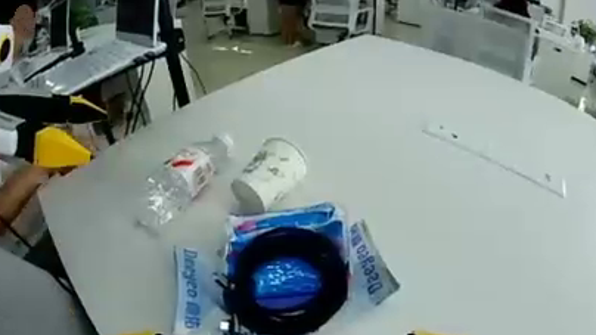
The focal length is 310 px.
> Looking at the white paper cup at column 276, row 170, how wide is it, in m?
Close to 0.055 m.
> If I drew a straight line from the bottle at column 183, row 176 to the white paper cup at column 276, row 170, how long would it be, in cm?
11.7 cm or so.
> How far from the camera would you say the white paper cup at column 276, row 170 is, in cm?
Approximately 36.0 cm.
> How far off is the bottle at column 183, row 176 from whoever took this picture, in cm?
I'd say 37.5 cm.
